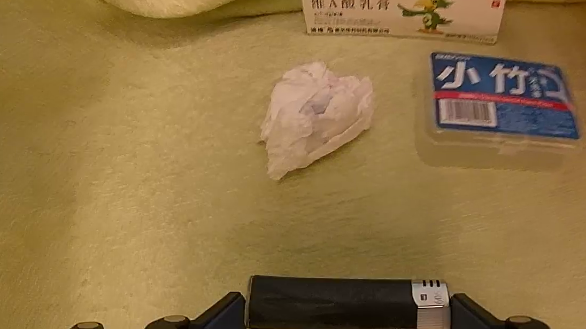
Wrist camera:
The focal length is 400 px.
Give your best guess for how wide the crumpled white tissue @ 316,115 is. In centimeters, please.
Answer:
6.4 cm
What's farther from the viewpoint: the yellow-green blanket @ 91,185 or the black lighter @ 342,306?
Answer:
the yellow-green blanket
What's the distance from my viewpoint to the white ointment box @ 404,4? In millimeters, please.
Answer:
219 mm
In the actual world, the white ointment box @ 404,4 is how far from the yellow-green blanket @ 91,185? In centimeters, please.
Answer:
21.1 cm
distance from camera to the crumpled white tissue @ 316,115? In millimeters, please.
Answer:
192 mm
